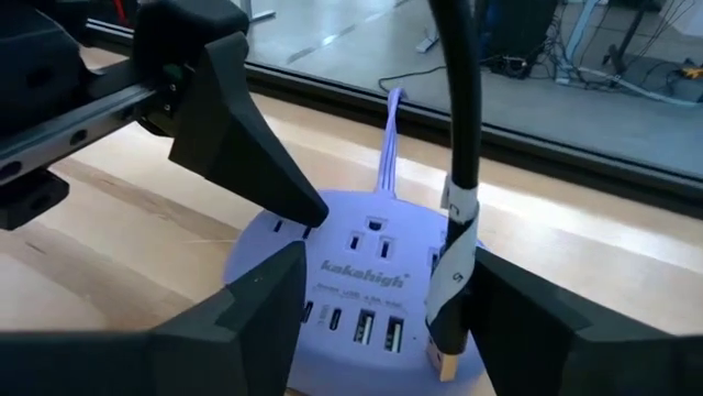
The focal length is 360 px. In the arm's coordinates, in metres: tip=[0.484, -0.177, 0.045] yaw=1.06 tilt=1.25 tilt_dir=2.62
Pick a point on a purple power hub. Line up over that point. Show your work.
Purple power hub: at (371, 248)
Spot straight below the gripper: (377, 312)
Gap right in the picture ≈ 0.000 m
Gap up in the picture ≈ 0.031 m
Picture right, in the arm's axes = (cos(yaw), sin(yaw)) = (cos(1.06), sin(1.06)) = (0.489, 0.872)
Picture up, in the arm's axes = (-sin(yaw), cos(yaw)) = (-0.872, 0.489)
Move = gap right × picture right + gap up × picture up = 0.000 × (0.489, 0.872) + 0.031 × (-0.872, 0.489) = (-0.027, 0.015) m
New position = tip + move = (0.484, -0.177) + (-0.027, 0.015) = (0.457, -0.162) m
Length of the move = √((-0.027)² + 0.015²) = 0.031 m
Lined up before the move (within 0.02 m)? 0.031 ≥ 0.02, so no
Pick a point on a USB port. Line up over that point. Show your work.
USB port: at (365, 325)
Spot straight below the gripper: (377, 312)
Gap right in the picture ≈ -0.004 m
Gap up in the picture ≈ -0.005 m
Picture right, in the arm's axes = (cos(yaw), sin(yaw)) = (cos(1.06), sin(1.06)) = (0.489, 0.872)
Picture up, in the arm's axes = (-sin(yaw), cos(yaw)) = (-0.872, 0.489)
Move = gap right × picture right + gap up × picture up = -0.004 × (0.489, 0.872) + (-0.005) × (-0.872, 0.489) = (0.002, -0.006) m
New position = tip + move = (0.484, -0.177) + (0.002, -0.006) = (0.486, -0.183) m
Length of the move = √(0.002² + (-0.006)²) = 0.006 m
Lined up before the move (within 0.02 m)? 0.006 < 0.02, so yes
